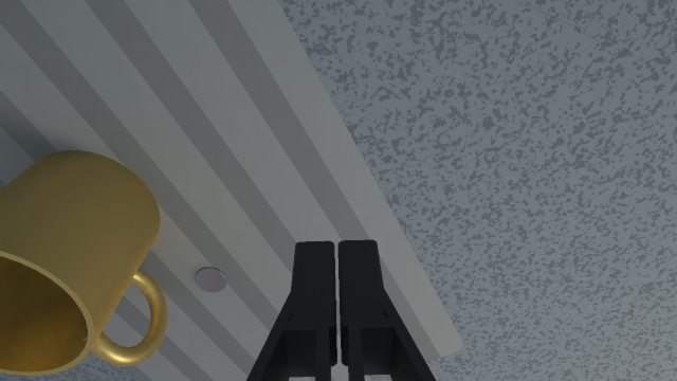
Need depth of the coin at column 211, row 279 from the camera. 30 cm
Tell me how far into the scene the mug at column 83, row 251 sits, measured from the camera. 20 cm
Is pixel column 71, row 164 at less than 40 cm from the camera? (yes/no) yes
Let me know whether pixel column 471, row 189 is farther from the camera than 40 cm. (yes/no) no
